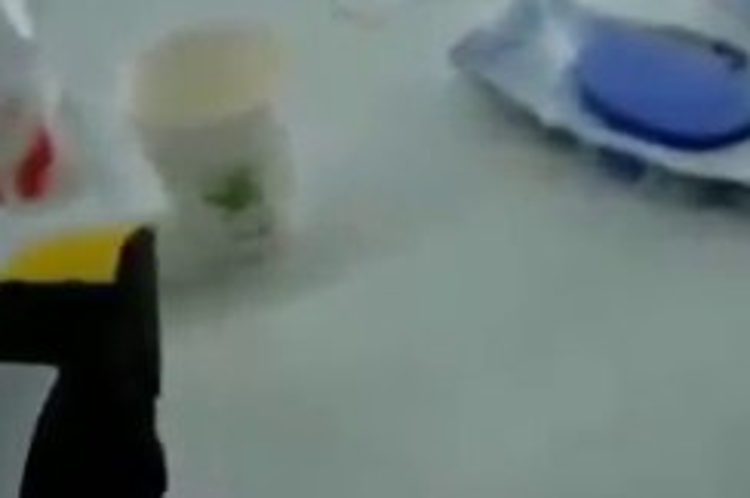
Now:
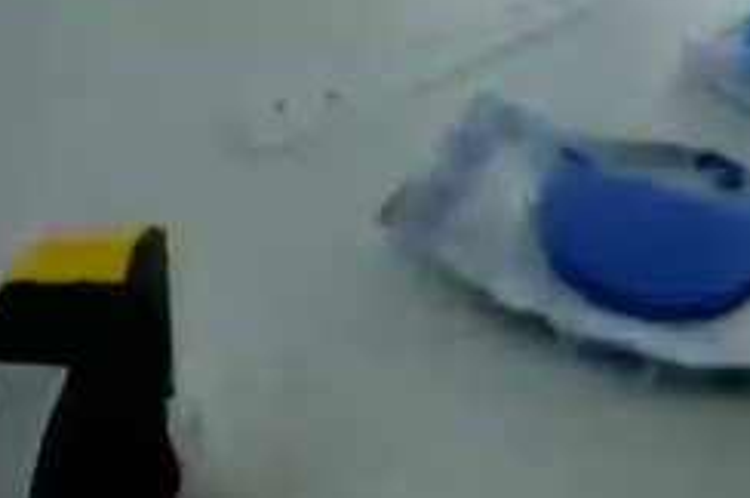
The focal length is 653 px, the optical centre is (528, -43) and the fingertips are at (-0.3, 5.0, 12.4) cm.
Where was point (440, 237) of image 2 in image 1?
[494, 68]
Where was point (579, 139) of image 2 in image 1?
[614, 20]
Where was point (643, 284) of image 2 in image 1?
[654, 119]
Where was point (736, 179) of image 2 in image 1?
[742, 61]
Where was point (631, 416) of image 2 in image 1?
[634, 208]
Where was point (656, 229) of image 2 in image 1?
[669, 84]
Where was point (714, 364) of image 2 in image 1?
[704, 175]
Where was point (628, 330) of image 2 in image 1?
[638, 145]
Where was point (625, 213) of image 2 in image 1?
[646, 72]
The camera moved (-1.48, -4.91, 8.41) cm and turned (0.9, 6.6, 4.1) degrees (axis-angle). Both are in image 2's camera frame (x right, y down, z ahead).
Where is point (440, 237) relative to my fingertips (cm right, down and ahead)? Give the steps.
Match in image 1: (494, 68)
Lens distortion: too large to triangulate
Depth: about 25.0 cm
Right of the camera: about -3.6 cm
Down from the camera: about 11.5 cm
Offset = (right, down, depth) - fingertips = (-3.6, 11.5, 25.0) - (-0.3, 5.0, 12.4) = (-3.3, 6.5, 12.6) cm
Between the fingers? no
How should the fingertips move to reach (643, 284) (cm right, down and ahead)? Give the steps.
Match in image 1: (654, 119)
Lens distortion: too large to triangulate
Depth: about 22.9 cm
Right of the camera: about 4.5 cm
Down from the camera: about 12.7 cm
Offset = (right, down, depth) - fingertips = (4.5, 12.7, 22.9) - (-0.3, 5.0, 12.4) = (4.8, 7.7, 10.5) cm
Between the fingers? no
